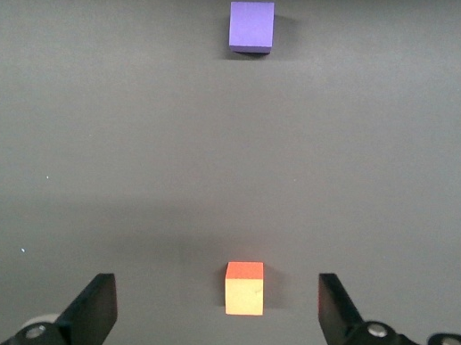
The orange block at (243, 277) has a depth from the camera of 22 inches.
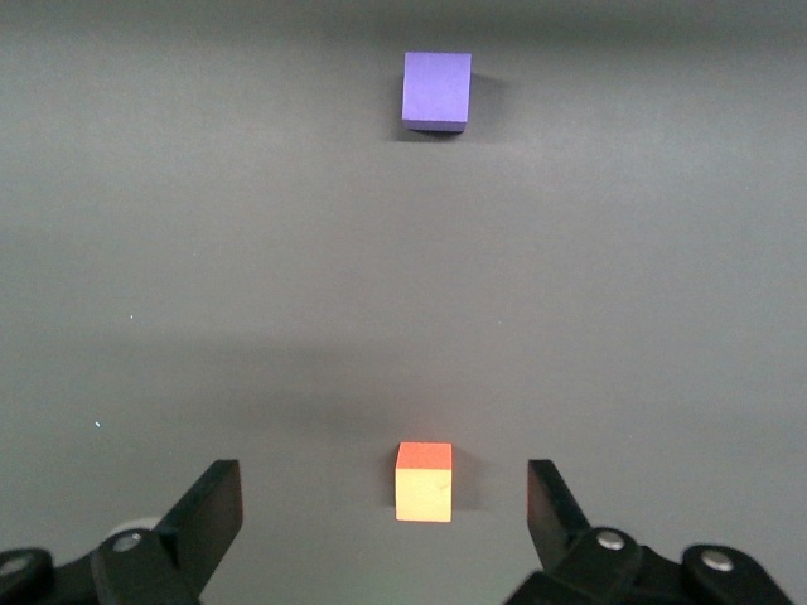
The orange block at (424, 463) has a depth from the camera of 21 inches.
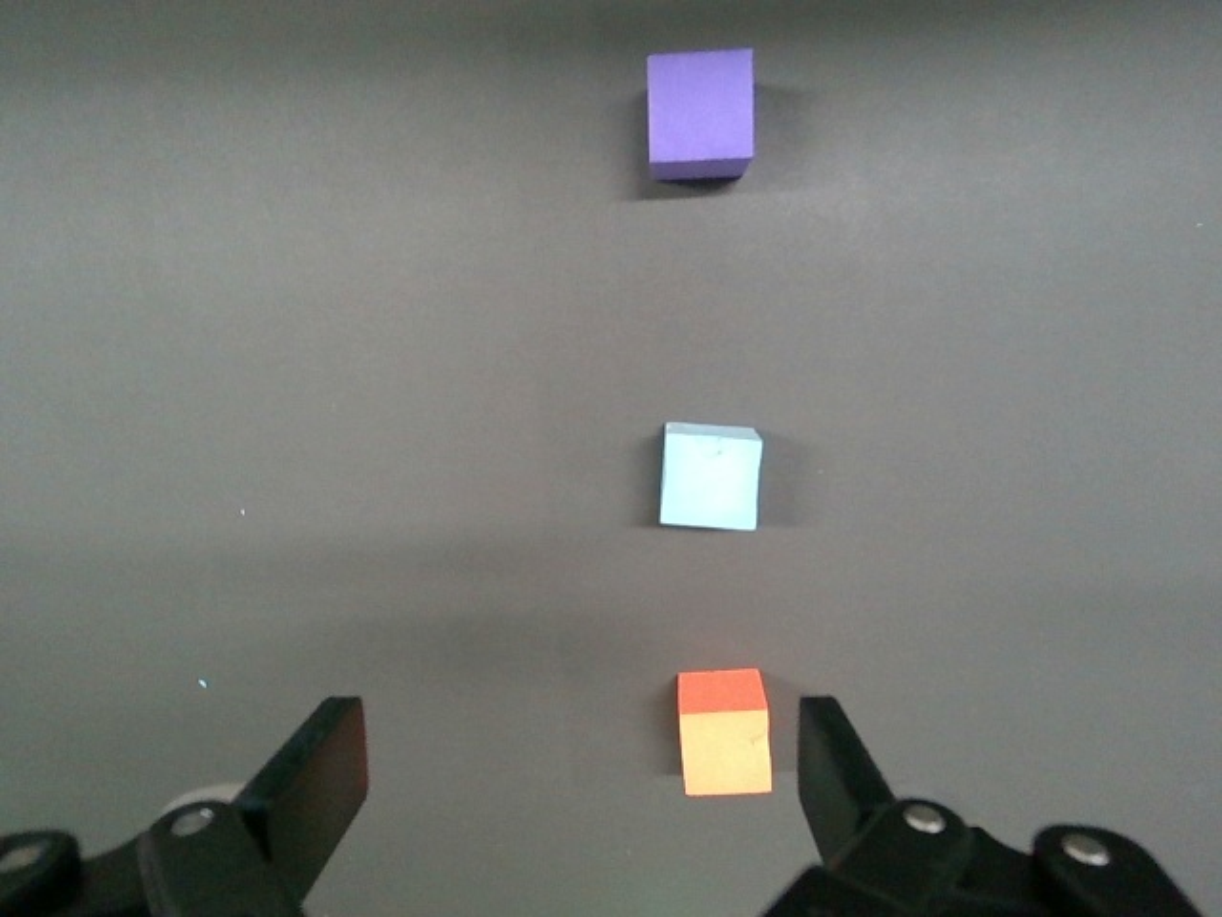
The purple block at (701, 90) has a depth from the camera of 17 inches.
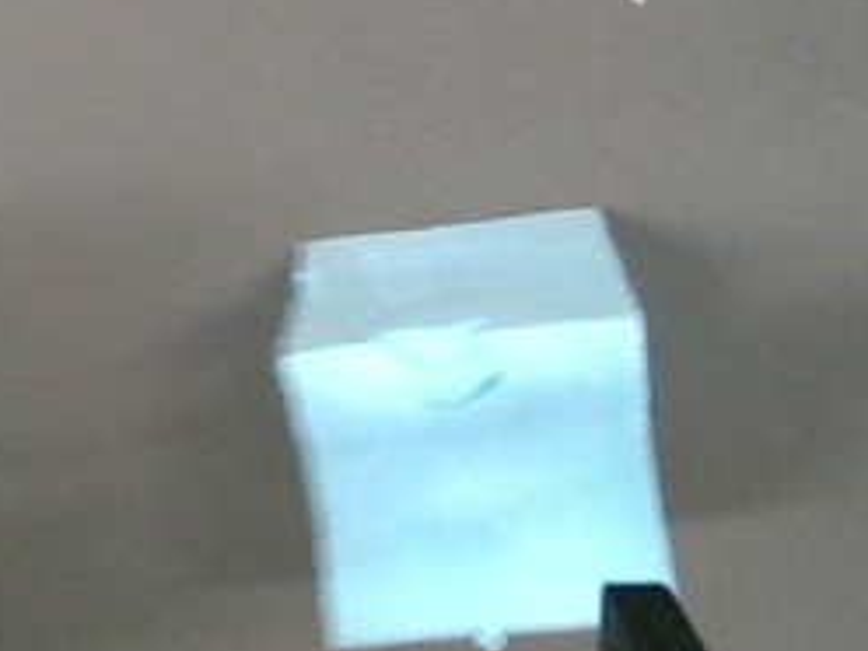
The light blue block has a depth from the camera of 9 inches.
